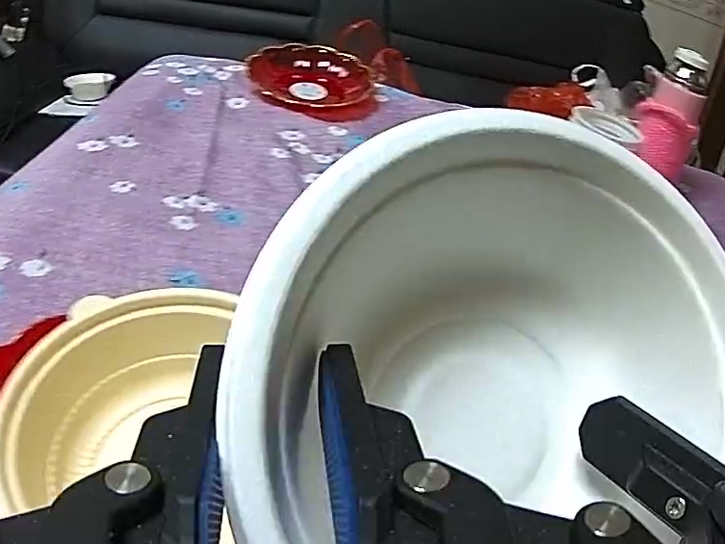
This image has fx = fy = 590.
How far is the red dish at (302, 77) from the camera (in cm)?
75.5
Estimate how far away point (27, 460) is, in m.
0.214
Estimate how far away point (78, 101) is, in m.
1.451
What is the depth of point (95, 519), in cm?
6.7
